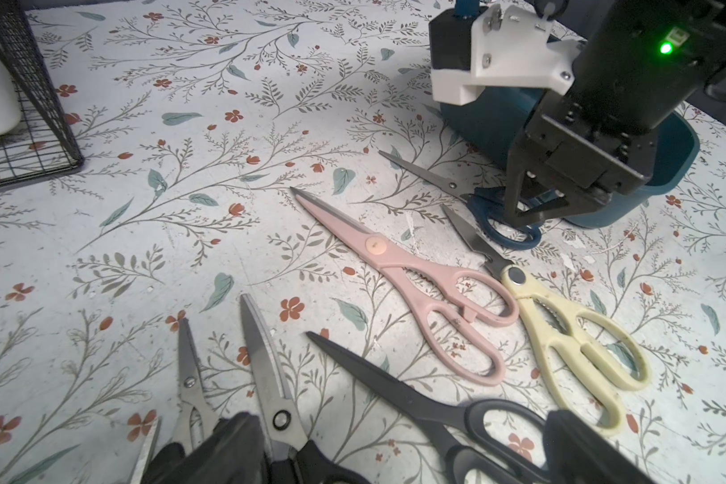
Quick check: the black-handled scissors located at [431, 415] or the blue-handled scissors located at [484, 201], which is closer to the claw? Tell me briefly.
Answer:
Closer one's the black-handled scissors.
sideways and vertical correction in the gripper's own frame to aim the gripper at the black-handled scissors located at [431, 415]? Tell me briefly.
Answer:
You'd move 1.9 cm to the right and 7.4 cm down.
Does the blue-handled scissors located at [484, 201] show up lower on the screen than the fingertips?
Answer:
No.
